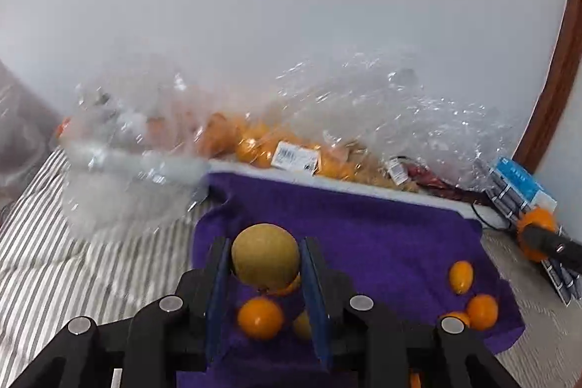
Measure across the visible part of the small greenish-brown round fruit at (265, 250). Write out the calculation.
True size ≈ 2.7 cm
Edges: (265, 223), (265, 291)
Size in pixels = 291 - 223 = 68 px
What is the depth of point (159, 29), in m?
0.392
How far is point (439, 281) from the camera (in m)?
0.289
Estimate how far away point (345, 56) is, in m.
0.442
